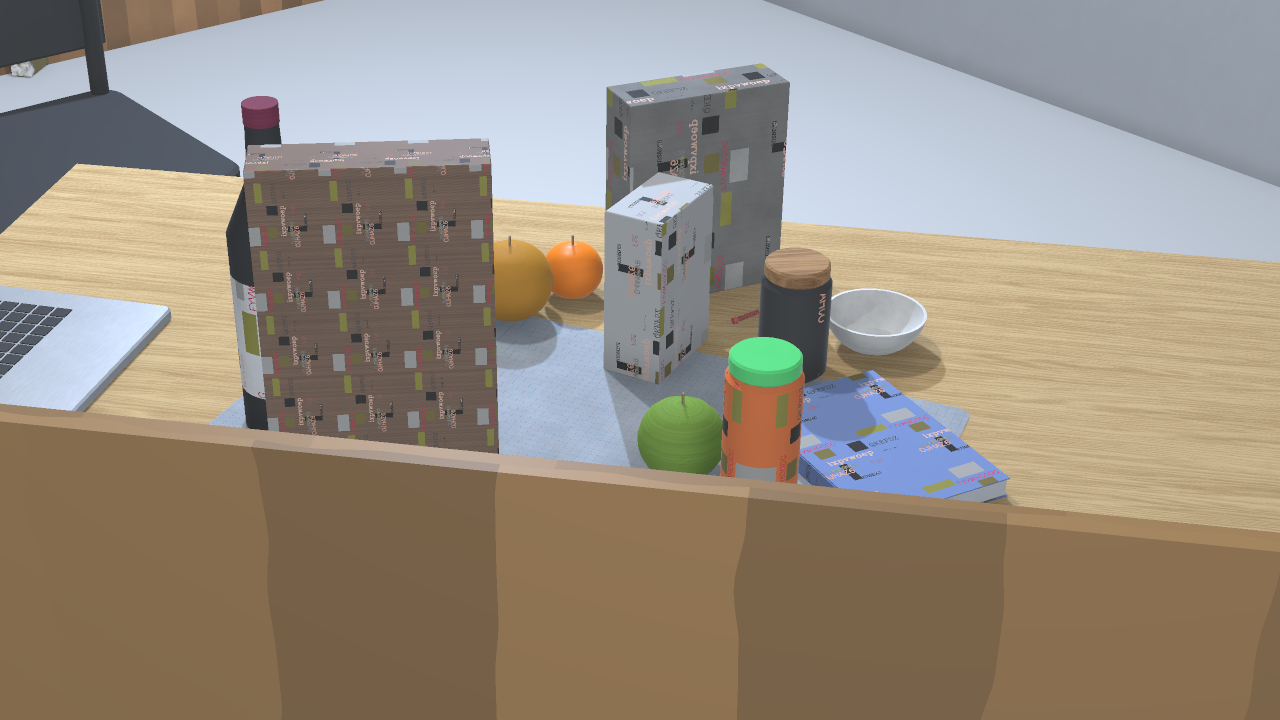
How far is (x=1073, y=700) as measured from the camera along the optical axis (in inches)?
43.43

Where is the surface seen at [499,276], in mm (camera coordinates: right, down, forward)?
(-135, -80, 1747)

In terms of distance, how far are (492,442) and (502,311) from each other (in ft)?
0.92

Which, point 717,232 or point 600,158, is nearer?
point 717,232

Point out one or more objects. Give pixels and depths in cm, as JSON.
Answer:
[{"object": "jar", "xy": [798, 304], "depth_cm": 164.7}, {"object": "bowl", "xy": [876, 320], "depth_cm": 179.0}]

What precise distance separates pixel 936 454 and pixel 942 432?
0.123ft

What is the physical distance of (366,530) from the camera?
3.692ft

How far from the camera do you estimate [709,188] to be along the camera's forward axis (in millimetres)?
1682

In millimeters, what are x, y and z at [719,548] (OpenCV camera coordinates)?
(48, 113, 1090)

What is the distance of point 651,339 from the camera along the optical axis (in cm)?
167.2

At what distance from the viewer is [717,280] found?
1851mm

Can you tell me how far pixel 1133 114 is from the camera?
3.91 metres

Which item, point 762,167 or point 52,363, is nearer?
point 52,363

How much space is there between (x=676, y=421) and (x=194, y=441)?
502 millimetres

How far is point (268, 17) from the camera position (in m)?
4.50

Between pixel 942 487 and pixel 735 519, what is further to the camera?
pixel 942 487

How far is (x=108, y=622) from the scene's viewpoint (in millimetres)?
1197

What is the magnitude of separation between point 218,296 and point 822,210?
1.91 m
